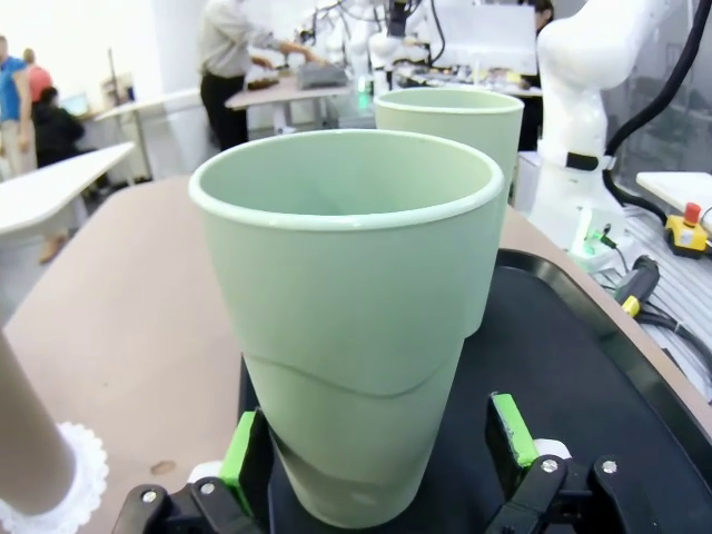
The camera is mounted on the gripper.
What's the distance from my viewpoint to the red stop button near (692, 211)? -> 0.582 m, roughly.
Determine whether pixel (668, 432) or pixel (110, 31) is closer to the camera. -> Pixel (668, 432), it seems.
Roughly how far is the red stop button near (692, 211) from pixel (141, 322) in the actual scene? -> Just about 0.893 m.
Say how far pixel (444, 55) is from pixel (668, 432). -> The distance is about 2.203 m.
How far apart, point to point, are pixel (394, 386) and pixel (110, 31)? -> ~4.639 m
Work out which of pixel (444, 55) and pixel (394, 386) is closer to the camera. -> That would be pixel (394, 386).
Looking at this photo, what's the depth of pixel (12, 256)? -> Close to 2.540 m.
